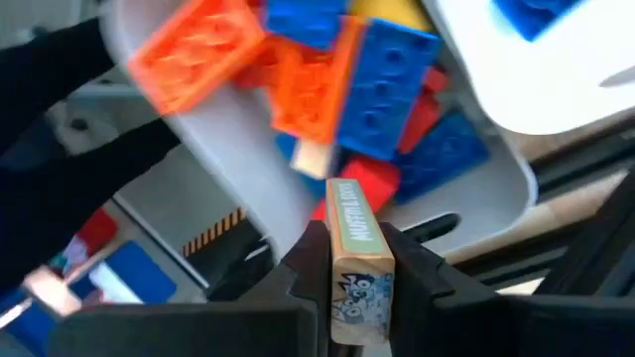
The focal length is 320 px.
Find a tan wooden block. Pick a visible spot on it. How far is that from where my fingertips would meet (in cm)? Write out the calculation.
Where the fingertips would meet: at (355, 236), depth ≈ 10.9 cm
Tan wooden block: at (359, 288), depth ≈ 8.1 cm
Forward = object depth - fingertip depth = 8.1 - 10.9 = -2.8 cm
Right of the fingertips ≈ -0.2 cm
Down from the fingertips ≈ 0.8 cm
Total distance = √(forward² + right² + down²) = √((-2.8)² + (-0.2)² + 0.8²) = 2.9 cm
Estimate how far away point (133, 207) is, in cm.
186.5
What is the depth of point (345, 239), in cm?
8.7
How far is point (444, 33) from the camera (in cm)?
14.2
